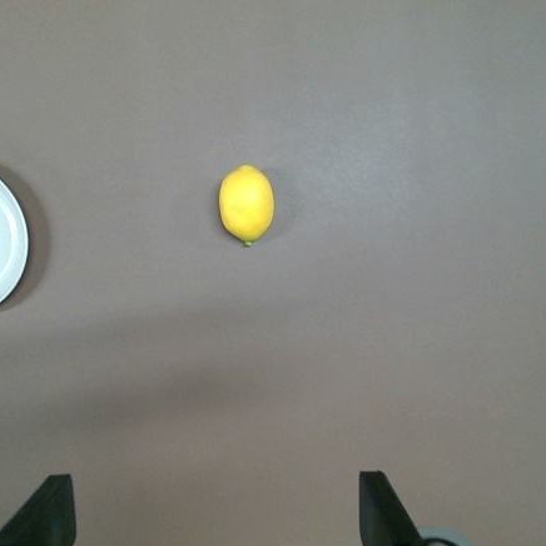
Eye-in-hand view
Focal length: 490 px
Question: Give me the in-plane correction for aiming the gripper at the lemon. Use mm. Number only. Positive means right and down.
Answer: 9, -137

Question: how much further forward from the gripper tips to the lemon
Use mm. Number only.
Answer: 403

